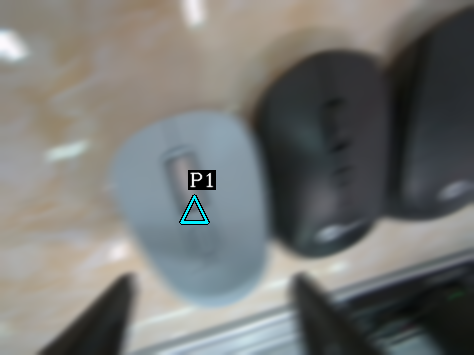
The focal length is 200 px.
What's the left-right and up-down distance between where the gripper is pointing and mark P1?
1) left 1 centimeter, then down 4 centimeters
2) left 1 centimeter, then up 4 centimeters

2

